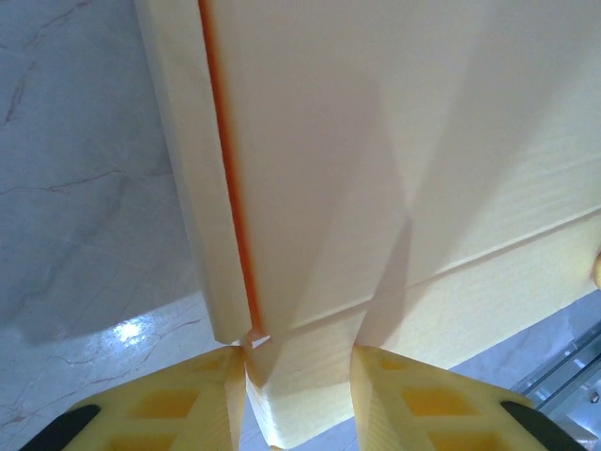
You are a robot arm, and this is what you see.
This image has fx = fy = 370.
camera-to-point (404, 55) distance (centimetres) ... 7.1
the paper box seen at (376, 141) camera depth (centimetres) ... 7.4
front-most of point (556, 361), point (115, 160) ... point (115, 160)
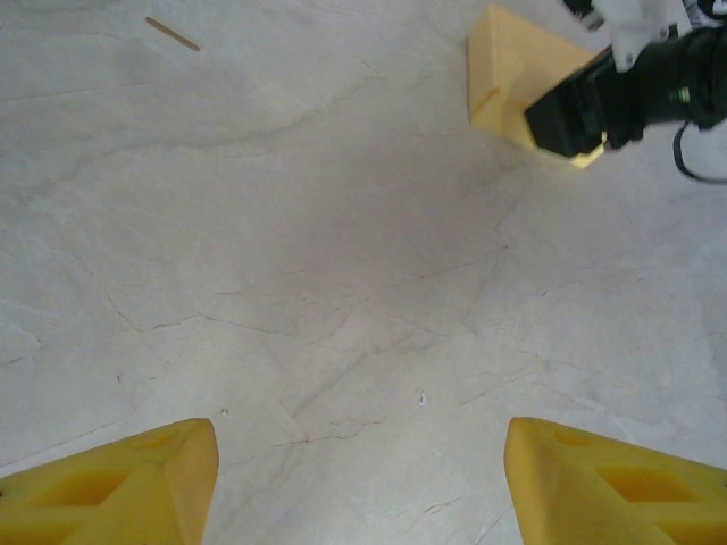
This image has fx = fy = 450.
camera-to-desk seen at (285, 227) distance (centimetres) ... 31.2
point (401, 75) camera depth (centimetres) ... 40.0
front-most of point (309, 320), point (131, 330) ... point (131, 330)
